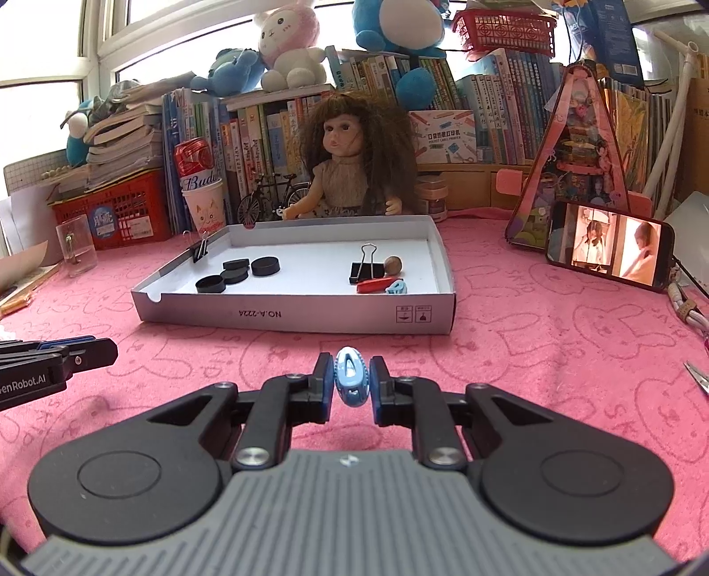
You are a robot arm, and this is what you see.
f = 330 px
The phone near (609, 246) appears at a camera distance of 30.0 centimeters.
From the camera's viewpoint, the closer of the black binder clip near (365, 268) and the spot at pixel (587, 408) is the spot at pixel (587, 408).
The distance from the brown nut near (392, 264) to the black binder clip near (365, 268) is 2.9 centimeters.
